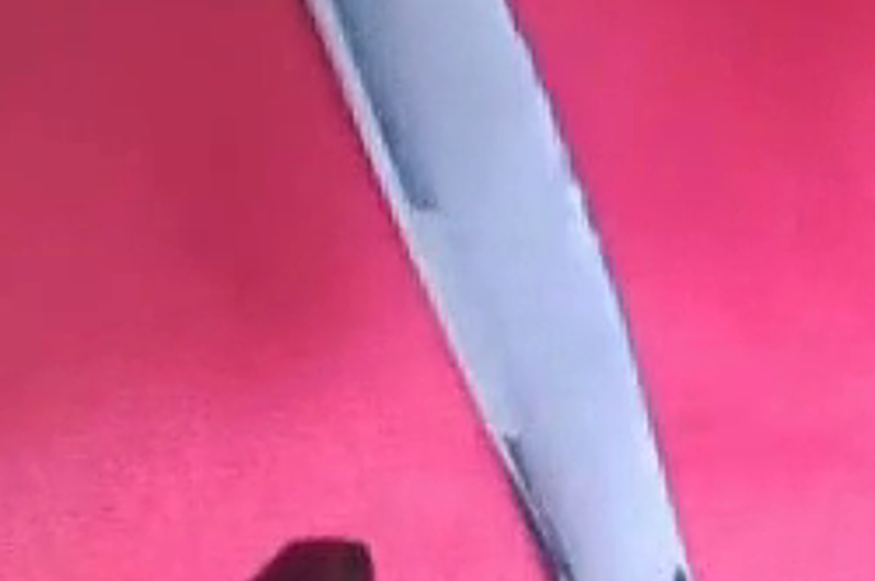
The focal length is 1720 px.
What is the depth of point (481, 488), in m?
0.15
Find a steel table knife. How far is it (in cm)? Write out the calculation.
Location: (453, 169)
Edges: (477, 402), (629, 340)
Size in pixels = sqrt((629 - 477)^2 + (402 - 340)^2) = 164 px
Real size: about 1.4 cm
Depth = focal length * real size / size in pixels = 1720 * 1.4 / 164 = 14.7 cm
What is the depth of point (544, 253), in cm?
15.1
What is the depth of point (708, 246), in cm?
15.5
